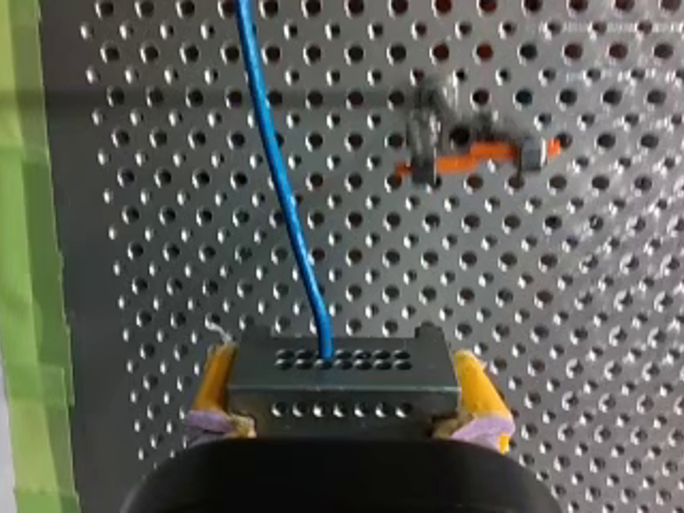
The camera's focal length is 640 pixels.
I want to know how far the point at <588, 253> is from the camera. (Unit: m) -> Depth: 0.331 m.
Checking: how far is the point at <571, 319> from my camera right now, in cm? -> Maybe 34.3 cm.
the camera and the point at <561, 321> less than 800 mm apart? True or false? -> True
